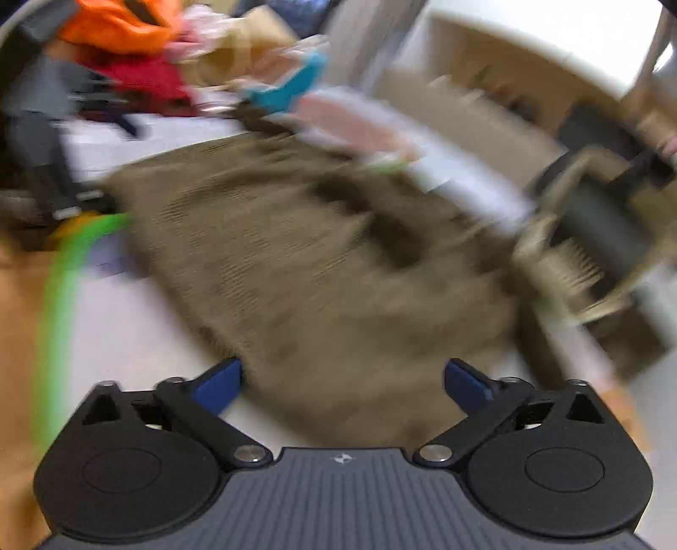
From the lens, the point at (447, 378) is about 12.3 cm away.
The point at (534, 141) is at a depth of 129.8 cm.
The range from the camera to the point at (180, 337) is 16.4 cm.
Between the point at (143, 342) and the point at (534, 141), the distance is 178.3 cm.
distance from the point at (447, 378) to the point at (400, 77) is roughly 215.1 cm
The range from the camera to the point at (143, 342) is 14.9 cm.
From the viewpoint of this photo, the point at (109, 375) is 12.4 cm away.
